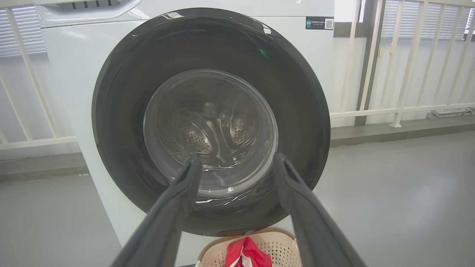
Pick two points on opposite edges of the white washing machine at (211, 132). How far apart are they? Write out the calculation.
True size ~ 52.3 cm
Opposite edges: (75, 132), (329, 132)
Size in the image = 329 - 75 = 254 px
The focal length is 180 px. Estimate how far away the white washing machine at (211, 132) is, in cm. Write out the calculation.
Depth = focal length * true size / size in the image = 180 * 52.3 / 254 = 37.1 cm
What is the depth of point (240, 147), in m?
0.47
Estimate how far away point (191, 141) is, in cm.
46.9
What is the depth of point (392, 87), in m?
1.40
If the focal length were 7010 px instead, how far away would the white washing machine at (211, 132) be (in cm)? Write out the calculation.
Depth = focal length * true size / size in the image = 7010 * 52.3 / 254 = 1443.4 cm
